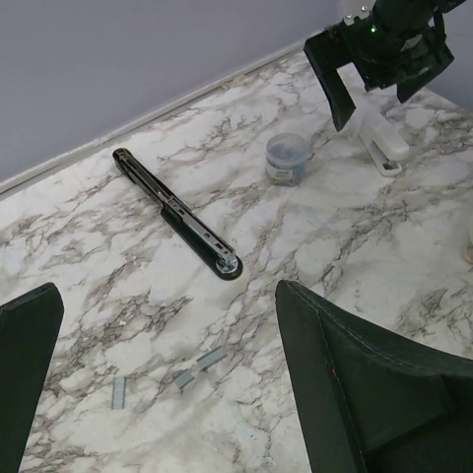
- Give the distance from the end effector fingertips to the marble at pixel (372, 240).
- Approx. 44.0 centimeters
